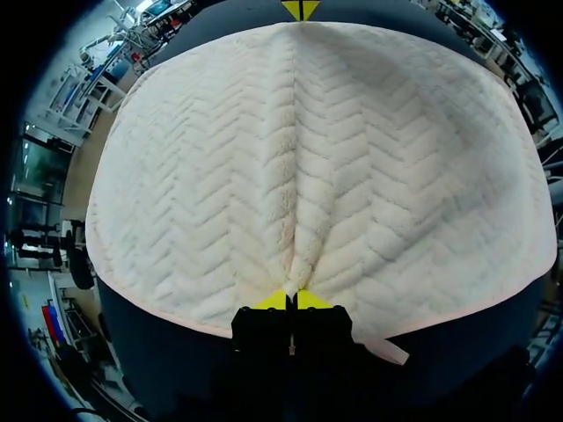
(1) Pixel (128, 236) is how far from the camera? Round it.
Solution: 12 centimetres
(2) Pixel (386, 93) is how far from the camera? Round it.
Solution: 11 centimetres
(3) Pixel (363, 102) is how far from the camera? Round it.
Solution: 11 centimetres
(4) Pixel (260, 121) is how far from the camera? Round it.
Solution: 12 centimetres
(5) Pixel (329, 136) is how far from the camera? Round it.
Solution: 11 centimetres
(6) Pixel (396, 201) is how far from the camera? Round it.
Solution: 10 centimetres
